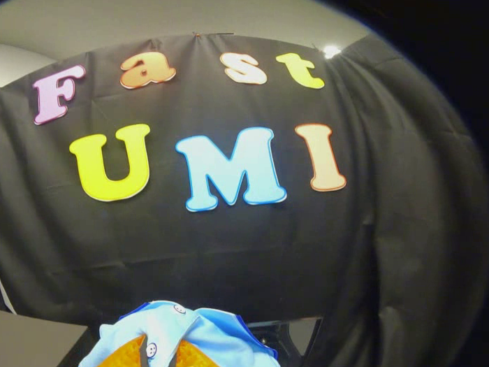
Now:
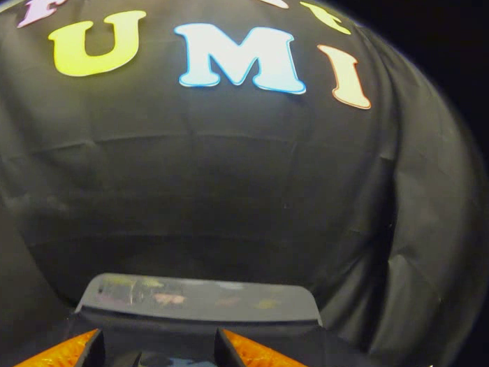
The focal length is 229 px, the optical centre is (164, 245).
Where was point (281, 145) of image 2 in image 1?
[272, 250]
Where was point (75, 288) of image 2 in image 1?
out of view
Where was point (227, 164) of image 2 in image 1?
[231, 274]
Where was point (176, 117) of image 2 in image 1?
[187, 241]
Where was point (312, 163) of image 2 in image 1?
[299, 259]
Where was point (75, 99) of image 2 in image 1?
[104, 225]
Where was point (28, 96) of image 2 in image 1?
[62, 218]
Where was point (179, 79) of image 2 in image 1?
[185, 204]
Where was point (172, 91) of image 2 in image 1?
[181, 216]
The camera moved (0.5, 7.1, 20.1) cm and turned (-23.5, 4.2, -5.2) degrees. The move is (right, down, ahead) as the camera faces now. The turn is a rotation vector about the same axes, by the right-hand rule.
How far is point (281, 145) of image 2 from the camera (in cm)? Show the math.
Match in image 1: (272, 250)
Lens distortion: too large to triangulate
Depth ~ 52.5 cm
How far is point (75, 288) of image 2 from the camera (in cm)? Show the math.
Match in image 1: out of view, so can't triangulate
Depth ~ 94.1 cm
